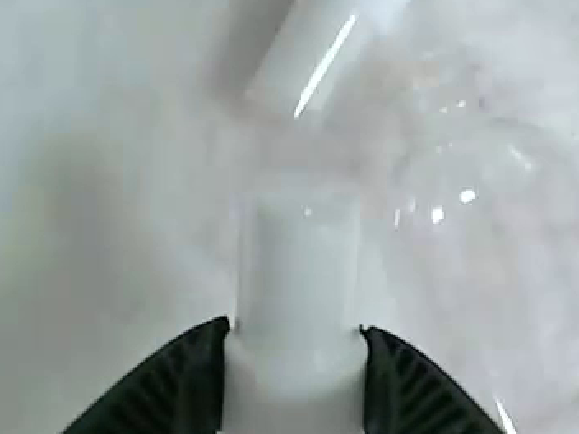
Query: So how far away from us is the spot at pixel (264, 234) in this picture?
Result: 12.7 cm.
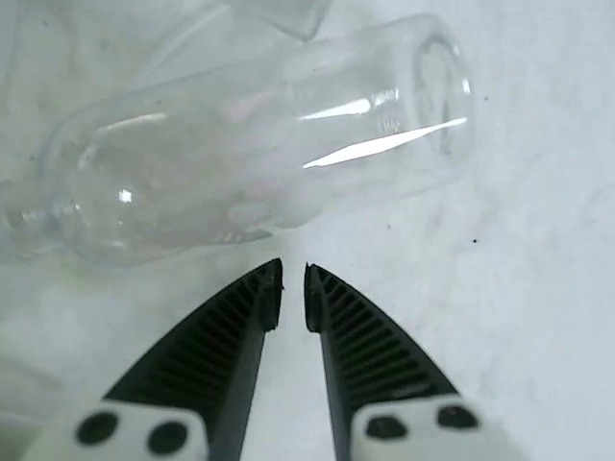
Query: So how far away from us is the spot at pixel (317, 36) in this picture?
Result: 13.5 cm.
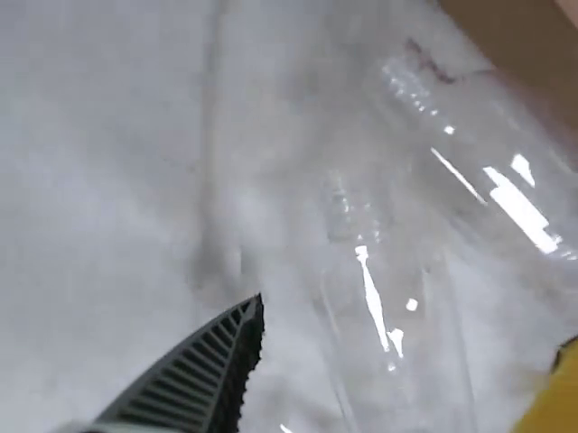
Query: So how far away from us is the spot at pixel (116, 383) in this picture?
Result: 17.6 cm.
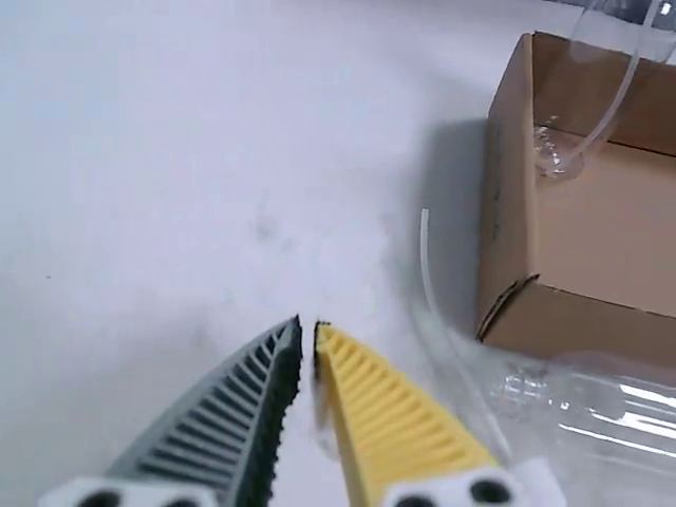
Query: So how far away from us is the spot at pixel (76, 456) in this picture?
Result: 16.3 cm.
